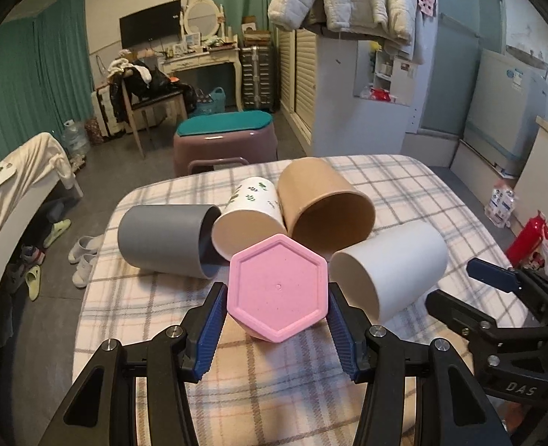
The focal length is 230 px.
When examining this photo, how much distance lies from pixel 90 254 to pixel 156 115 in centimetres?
184.3

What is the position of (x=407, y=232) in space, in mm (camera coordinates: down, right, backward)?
(7, 114, -172)

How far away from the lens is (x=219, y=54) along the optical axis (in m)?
1.653

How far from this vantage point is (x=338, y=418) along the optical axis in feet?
0.405

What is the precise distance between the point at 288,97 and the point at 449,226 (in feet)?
6.197

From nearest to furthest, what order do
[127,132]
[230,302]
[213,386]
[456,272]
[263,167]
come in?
1. [230,302]
2. [213,386]
3. [456,272]
4. [263,167]
5. [127,132]

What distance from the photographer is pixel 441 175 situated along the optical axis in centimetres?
138.1

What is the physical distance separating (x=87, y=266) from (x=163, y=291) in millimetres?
893

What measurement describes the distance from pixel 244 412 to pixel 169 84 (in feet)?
5.993

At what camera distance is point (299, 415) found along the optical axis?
0.129 meters

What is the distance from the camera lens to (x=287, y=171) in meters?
0.247

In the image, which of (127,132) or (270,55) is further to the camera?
(127,132)

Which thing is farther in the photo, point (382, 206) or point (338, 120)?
point (338, 120)

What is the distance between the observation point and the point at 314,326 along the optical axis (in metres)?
0.185

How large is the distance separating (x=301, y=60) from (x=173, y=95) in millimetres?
940

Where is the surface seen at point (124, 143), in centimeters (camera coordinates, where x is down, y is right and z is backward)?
(-82.3, -153.0, -188.9)

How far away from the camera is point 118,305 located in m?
0.195

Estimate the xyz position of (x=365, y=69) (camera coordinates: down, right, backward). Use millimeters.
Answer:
(-2149, 1266, -2479)

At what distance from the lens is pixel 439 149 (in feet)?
4.360

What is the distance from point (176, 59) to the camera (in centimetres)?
160.7

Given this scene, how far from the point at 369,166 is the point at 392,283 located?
0.286m

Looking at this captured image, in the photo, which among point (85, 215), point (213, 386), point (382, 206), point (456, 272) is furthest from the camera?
point (85, 215)

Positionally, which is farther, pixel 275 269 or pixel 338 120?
pixel 338 120
